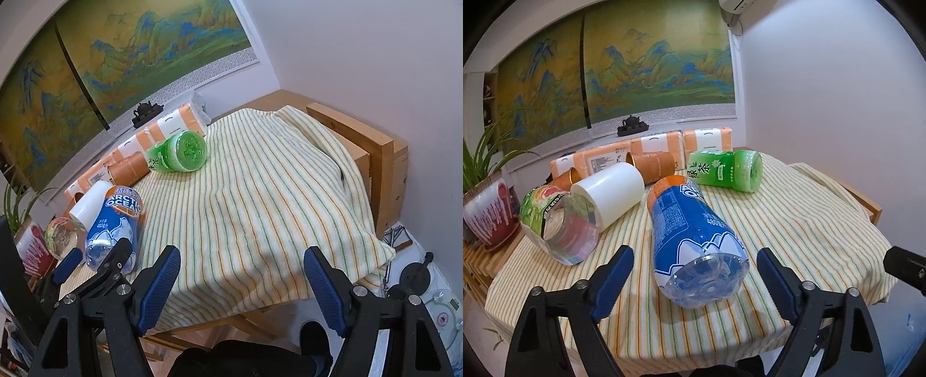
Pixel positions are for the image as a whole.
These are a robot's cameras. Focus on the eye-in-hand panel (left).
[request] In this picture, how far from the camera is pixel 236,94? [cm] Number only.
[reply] 171.0
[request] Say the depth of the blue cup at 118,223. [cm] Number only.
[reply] 21.4
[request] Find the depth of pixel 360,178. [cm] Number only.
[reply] 21.5
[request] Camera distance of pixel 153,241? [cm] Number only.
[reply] 24.2
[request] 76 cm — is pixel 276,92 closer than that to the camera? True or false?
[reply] False
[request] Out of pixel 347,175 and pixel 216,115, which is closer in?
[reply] pixel 347,175
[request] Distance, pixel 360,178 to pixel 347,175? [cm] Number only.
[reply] 2.0
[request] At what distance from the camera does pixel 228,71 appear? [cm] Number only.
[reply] 158.7
